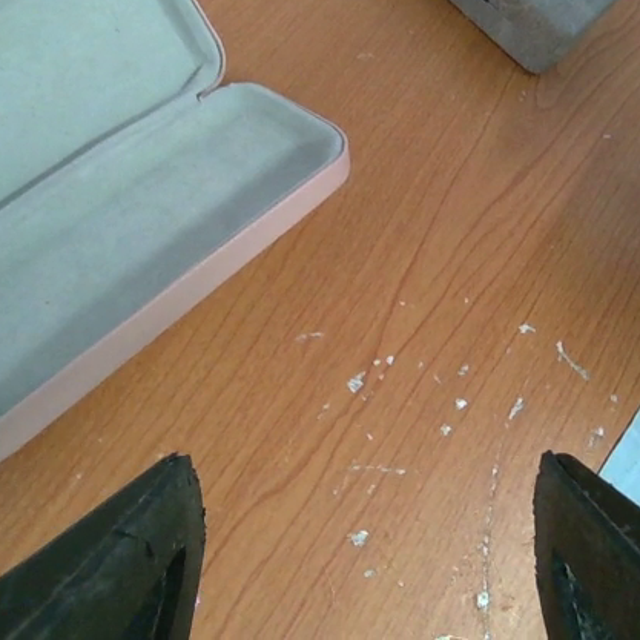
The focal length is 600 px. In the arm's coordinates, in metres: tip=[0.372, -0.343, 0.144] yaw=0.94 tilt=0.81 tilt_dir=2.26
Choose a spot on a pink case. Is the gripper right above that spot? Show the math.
Pink case: pixel (75, 180)
Where the gripper would land: (274, 491)
Offset right in the image ≈ -0.080 m
Offset up in the image ≈ 0.108 m
Image right, in the arm's axes = (cos(yaw), sin(yaw)) = (cos(0.94), sin(0.94)) = (0.590, 0.808)
Image up, in the arm's axes = (-sin(yaw), cos(yaw)) = (-0.808, 0.590)
Move = offset right * image right + offset up * image up = -0.080 * (0.590, 0.808) + 0.108 * (-0.808, 0.590) = (-0.134, -0.001) m
New position = tip + move = (0.372, -0.343) + (-0.134, -0.001) = (0.238, -0.344) m
Distance to move = sqrt((-0.134)^2 + (-0.001)^2) = 0.134 m
Lined up (within 0.02 m)? 0.134 >= 0.02, so no
